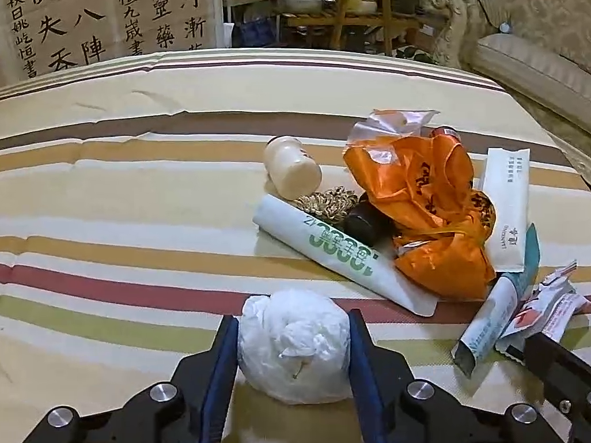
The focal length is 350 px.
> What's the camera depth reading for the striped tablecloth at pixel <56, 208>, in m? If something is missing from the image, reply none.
0.186 m
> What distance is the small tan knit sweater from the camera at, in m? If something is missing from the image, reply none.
none
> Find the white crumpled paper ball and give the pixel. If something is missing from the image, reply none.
<295, 349>
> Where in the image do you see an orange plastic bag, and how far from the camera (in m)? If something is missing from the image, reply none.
<424, 208>, 0.147 m
